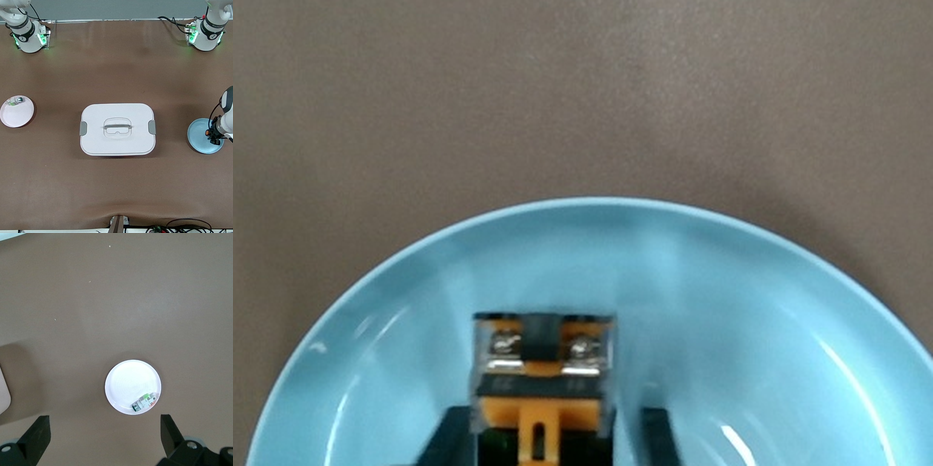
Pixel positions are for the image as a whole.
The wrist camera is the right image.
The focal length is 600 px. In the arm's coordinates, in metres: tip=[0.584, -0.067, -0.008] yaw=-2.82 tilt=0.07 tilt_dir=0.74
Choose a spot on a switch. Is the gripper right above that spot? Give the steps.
Switch: at (544, 391)
Going straight down, the gripper lands at: (555, 461)
Error right in the picture ≈ 0.003 m
Error up in the picture ≈ 0.034 m
Picture right, in the arm's axes = (cos(yaw), sin(yaw)) = (cos(-2.82), sin(-2.82)) = (-0.949, -0.316)
Picture up, in the arm's axes = (-sin(yaw), cos(yaw)) = (0.316, -0.949)
Move = error right × picture right + error up × picture up = 0.003 × (-0.949, -0.316) + 0.034 × (0.316, -0.949) = (0.008, -0.033) m
Goal = tip + move = (0.584, -0.067) + (0.008, -0.033) = (0.592, -0.100) m
Distance to move = √(0.008² + (-0.033)²) = 0.034 m
Lined up (within 0.02 m)? 0.034 ≥ 0.02, so no
